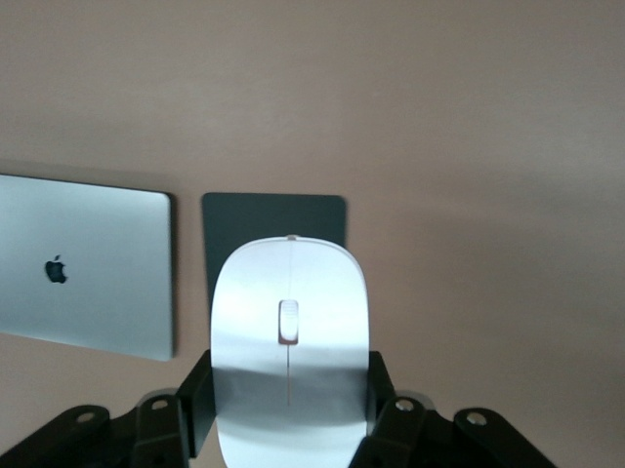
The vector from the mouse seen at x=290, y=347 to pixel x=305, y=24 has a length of 34.0 cm.
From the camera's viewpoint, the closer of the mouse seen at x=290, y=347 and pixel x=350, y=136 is the mouse seen at x=290, y=347.
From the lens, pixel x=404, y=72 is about 36.2 cm away.
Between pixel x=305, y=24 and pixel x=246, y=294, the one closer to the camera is pixel x=246, y=294.
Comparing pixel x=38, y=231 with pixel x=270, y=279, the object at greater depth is pixel x=38, y=231.
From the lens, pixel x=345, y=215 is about 40.2 cm away.
